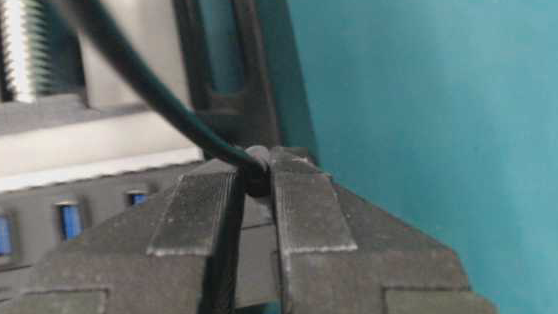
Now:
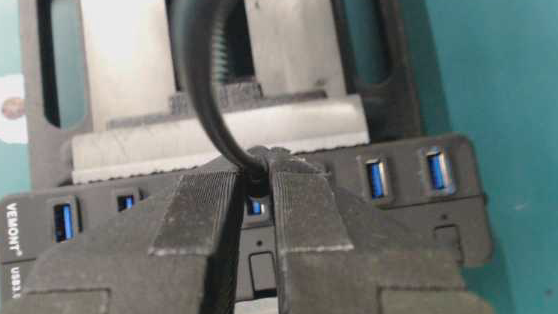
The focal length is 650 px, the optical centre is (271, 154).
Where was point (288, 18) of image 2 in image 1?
[125, 21]
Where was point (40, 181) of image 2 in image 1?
out of view
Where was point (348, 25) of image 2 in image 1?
[203, 29]
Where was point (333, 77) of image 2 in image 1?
[175, 86]
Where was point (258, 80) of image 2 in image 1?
[88, 91]
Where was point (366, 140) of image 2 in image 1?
[199, 157]
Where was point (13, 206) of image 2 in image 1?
out of view
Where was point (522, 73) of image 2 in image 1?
[389, 79]
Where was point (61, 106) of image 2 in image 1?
out of view
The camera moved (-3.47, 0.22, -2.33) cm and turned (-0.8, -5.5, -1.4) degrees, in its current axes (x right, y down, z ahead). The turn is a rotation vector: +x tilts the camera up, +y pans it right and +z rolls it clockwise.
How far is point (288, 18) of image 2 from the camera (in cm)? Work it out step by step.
Same point in image 1: (125, 21)
Lens distortion: small
Corrected for the turn = (125, 21) rotated by (0.8, 5.5, 1.4) degrees = (192, 11)
Disparity in x = 192 - 288 = -96 px
Pixels from centre = 192 - 271 = -79 px
Depth = (focal length · move right - pixels from centre · move ahead) / disparity = (650 · (-3.47) - (-79) · (-2.33)) / (-96) = (-2255.5 - 184.07) / (-96) = -2439.57 / (-96) = 25.4 cm
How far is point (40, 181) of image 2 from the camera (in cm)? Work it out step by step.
Same point in image 1: out of view, so can't triangulate
Depth ≈ 26.1 cm
